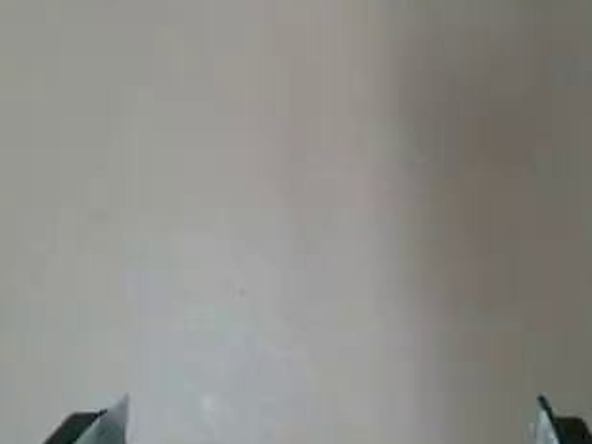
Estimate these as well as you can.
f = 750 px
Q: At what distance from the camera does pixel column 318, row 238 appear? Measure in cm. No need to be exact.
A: 50cm
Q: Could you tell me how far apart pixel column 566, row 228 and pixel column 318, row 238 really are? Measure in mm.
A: 166mm
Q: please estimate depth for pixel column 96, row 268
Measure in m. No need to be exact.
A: 0.52m
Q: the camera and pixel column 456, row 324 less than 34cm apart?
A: No
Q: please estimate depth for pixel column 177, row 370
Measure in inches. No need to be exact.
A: 20in
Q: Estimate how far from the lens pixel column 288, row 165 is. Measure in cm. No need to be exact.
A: 50cm
